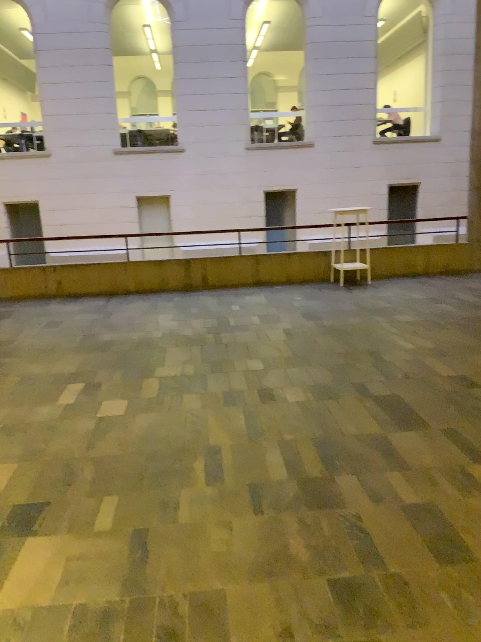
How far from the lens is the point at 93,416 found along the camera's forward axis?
375cm

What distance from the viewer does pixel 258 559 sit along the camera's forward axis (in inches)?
87.4

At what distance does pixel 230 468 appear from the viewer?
117 inches

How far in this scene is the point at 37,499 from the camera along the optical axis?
8.99 feet

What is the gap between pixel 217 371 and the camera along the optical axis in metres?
4.59

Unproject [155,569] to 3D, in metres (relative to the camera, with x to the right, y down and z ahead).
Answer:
(-0.35, 1.05, 2.19)

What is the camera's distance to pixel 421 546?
2.25 meters

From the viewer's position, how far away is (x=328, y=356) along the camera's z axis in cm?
486

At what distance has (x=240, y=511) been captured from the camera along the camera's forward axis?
8.40ft

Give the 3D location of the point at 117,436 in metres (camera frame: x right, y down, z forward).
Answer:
(-0.78, 0.79, 3.43)

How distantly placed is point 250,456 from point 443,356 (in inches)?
97.1

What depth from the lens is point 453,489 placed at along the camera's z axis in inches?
105

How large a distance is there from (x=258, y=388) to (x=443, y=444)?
1478 mm

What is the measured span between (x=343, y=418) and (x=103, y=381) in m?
2.05

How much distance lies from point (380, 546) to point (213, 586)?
73 cm

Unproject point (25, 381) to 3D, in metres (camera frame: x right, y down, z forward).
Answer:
(-1.81, 0.57, 4.50)

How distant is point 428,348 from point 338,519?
292cm

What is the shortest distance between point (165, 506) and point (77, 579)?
0.58 m
